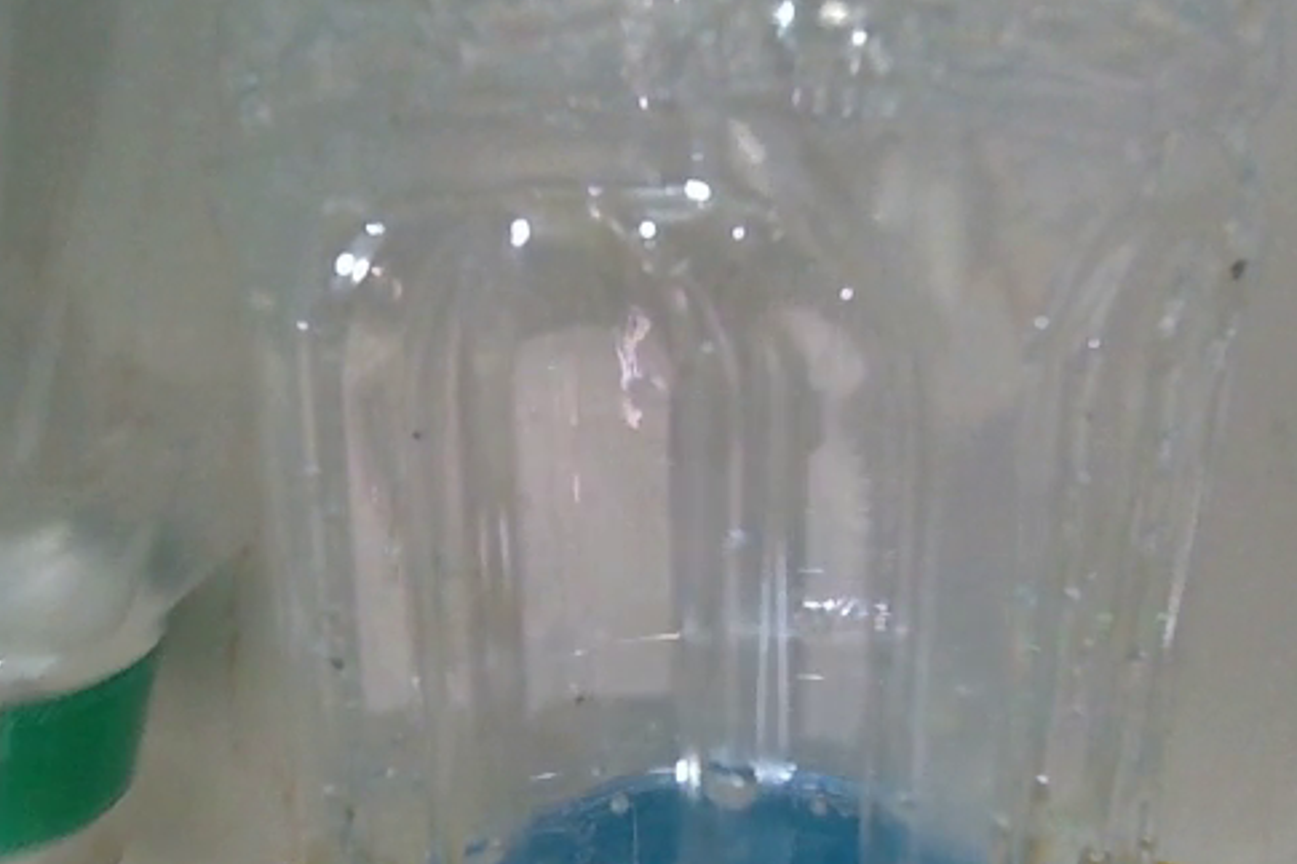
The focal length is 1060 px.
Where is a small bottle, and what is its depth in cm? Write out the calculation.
Pixel: (747, 258)
Opposite edges: (271, 518), (1191, 518)
Size in pixels = 1191 - 271 = 920 px
Actual size ≈ 10.8 cm
Distance from the camera = focal length * actual size / size in pixels = 1060 * 10.8 / 920 = 12.4 cm
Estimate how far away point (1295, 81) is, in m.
0.105
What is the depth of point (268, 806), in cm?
14.1
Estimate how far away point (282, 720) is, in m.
0.138
